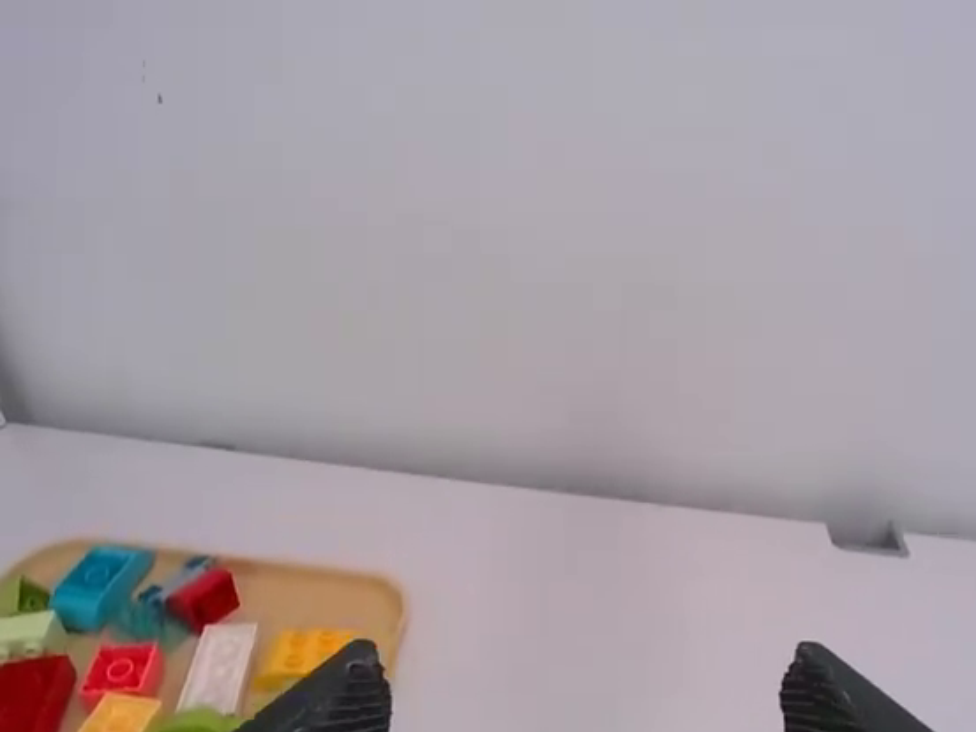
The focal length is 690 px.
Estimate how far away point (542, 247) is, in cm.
50.6
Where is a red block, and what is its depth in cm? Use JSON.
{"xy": [120, 669], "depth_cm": 39.8}
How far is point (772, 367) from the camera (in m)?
0.551
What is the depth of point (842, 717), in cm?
7.5
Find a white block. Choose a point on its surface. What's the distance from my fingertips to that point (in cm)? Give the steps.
Where the fingertips would meet: at (583, 680), depth ≈ 9.5 cm
White block: at (217, 669), depth ≈ 41.0 cm
Ahead = object depth − fingertip depth = 41.0 − 9.5 = 31.5 cm
Right of the fingertips ≈ -21.8 cm
Down from the fingertips ≈ 10.9 cm
Straight-line distance = √(ahead² + right² + down²) = √(31.5² + (-21.8)² + 10.9²) = 39.8 cm
